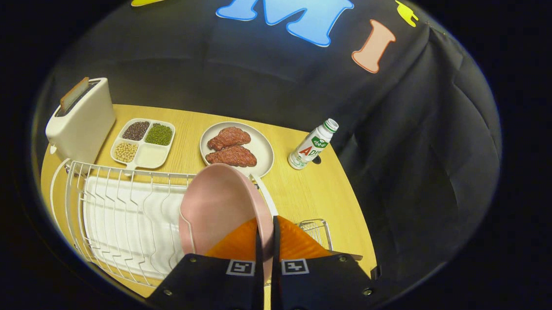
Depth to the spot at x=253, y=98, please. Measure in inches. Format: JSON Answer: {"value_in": 20.0}
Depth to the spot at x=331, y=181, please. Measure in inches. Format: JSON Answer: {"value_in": 21.1}
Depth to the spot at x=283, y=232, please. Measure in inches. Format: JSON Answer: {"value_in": 4.2}
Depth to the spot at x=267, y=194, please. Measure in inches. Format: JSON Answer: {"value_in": 9.5}
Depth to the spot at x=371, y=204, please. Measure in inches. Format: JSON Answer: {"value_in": 28.5}
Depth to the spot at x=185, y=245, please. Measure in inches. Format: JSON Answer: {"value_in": 7.0}
